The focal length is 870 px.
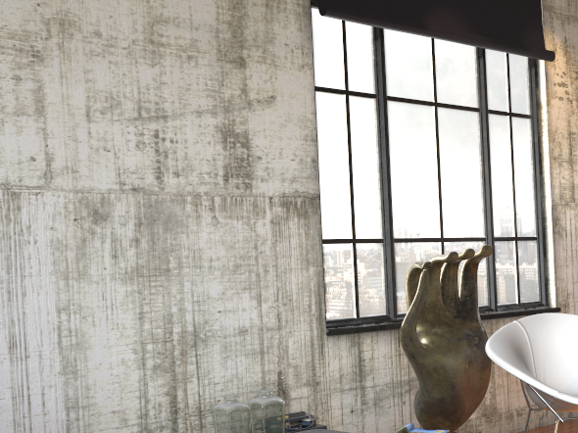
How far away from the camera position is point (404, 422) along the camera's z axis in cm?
606

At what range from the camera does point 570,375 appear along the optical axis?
521cm

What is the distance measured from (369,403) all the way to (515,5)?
3511mm

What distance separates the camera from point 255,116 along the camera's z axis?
18.1ft

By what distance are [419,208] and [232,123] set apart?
1.76 meters

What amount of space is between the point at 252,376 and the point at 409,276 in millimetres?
1239

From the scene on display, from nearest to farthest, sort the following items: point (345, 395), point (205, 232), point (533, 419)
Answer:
point (205, 232) → point (345, 395) → point (533, 419)

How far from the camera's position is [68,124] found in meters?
4.80

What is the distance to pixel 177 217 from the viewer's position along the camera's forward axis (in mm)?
5136

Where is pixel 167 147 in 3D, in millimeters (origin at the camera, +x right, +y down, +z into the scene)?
(-701, -395, 5136)

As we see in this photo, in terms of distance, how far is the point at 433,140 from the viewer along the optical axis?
6.62 metres

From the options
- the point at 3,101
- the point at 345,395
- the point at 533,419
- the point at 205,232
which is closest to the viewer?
the point at 3,101

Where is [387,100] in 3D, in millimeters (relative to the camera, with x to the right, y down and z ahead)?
(719, -842, 6365)

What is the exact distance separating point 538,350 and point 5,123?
3.30 meters

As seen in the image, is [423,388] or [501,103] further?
[501,103]

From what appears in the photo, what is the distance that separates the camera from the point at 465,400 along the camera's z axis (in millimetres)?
5567

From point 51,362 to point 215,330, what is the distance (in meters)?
1.00

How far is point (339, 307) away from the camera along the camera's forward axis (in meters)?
5.93

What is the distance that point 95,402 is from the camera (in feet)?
15.5

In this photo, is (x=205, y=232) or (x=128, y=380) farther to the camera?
(x=205, y=232)

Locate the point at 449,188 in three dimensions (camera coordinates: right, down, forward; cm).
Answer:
(124, -22, 668)

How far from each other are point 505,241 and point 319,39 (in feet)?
7.65
